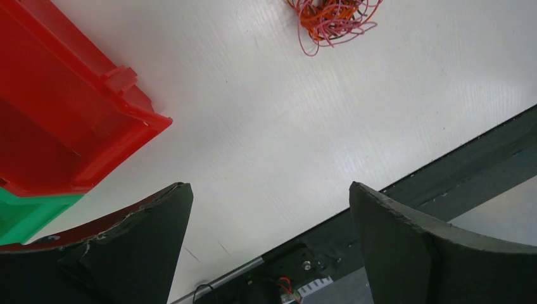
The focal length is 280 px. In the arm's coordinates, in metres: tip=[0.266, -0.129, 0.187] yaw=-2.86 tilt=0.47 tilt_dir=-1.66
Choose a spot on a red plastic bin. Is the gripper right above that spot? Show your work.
Red plastic bin: at (79, 117)
Spot straight below the gripper: (243, 106)
Offset right in the picture ~ -0.164 m
Offset up in the picture ~ -0.002 m
Picture right, in the arm's axes = (cos(yaw), sin(yaw)) = (cos(-2.86), sin(-2.86)) = (-0.961, -0.278)
Picture up, in the arm's axes = (-sin(yaw), cos(yaw)) = (0.278, -0.961)
Move = offset right * picture right + offset up * picture up = -0.164 * (-0.961, -0.278) + (-0.002) * (0.278, -0.961) = (0.157, 0.048) m
Goal = tip + move = (0.266, -0.129) + (0.157, 0.048) = (0.423, -0.081) m
Length of the move = sqrt(0.157**2 + 0.048**2) = 0.164 m
Lined up (within 0.02 m)? 0.164 >= 0.02, so no
